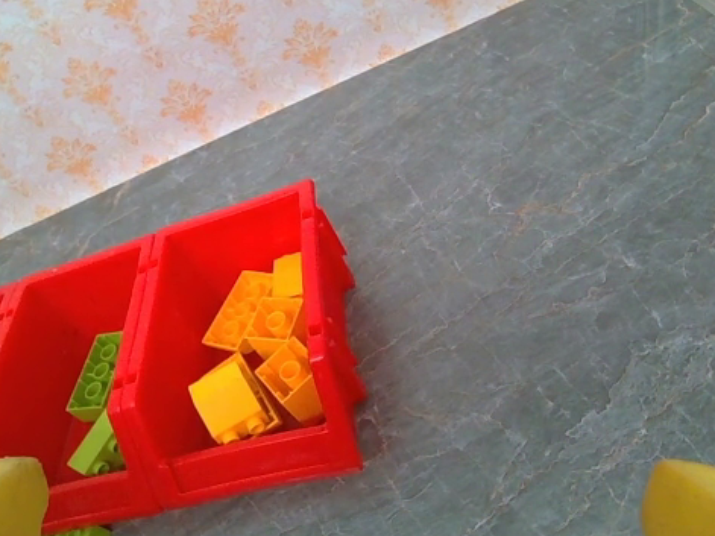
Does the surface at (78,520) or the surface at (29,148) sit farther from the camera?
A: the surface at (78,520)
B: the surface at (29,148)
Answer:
B
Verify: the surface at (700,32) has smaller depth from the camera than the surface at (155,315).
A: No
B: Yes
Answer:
A
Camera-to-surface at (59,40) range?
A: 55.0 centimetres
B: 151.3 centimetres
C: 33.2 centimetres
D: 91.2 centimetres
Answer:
A
